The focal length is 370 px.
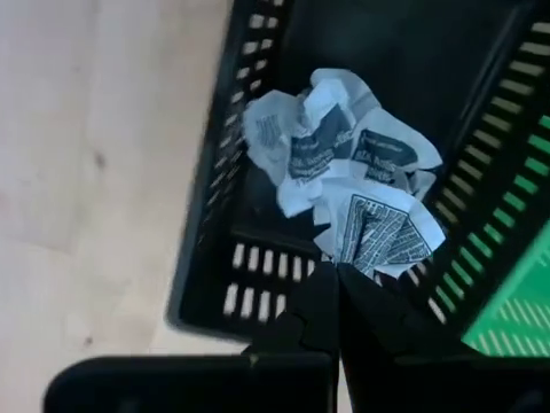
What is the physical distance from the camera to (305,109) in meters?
0.115

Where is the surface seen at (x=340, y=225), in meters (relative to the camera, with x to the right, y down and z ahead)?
(0.022, 0.006, 0.123)

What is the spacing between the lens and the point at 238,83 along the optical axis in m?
0.100

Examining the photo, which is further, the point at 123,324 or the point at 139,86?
the point at 123,324

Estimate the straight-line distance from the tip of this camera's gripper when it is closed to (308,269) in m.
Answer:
0.059

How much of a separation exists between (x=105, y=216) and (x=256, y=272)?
0.072 m

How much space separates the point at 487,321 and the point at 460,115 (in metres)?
0.080

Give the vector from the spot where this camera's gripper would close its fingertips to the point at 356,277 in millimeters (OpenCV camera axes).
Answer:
(4, -2, -16)

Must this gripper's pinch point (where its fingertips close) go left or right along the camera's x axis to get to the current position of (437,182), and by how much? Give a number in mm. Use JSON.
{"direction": "right", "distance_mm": 53}

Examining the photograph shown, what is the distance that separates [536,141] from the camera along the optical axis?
0.381 ft

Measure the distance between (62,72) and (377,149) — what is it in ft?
0.389

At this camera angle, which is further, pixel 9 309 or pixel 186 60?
pixel 9 309

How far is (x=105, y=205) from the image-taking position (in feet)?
0.544

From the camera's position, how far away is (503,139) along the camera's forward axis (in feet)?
0.424

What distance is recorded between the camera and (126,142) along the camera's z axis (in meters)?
0.152

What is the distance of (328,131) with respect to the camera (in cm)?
12.1

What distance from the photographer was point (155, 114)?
5.75 inches

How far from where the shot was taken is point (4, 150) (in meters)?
0.154

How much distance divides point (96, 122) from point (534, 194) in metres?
0.159

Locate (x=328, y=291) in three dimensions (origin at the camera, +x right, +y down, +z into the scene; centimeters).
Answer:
(1.2, 1.9, 8.3)

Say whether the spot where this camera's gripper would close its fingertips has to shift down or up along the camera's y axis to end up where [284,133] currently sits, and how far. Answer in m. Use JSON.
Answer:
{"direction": "up", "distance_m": 0.044}

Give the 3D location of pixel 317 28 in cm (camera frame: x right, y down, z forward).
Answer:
(1.5, -6.2, 12.9)

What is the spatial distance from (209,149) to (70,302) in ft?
0.469
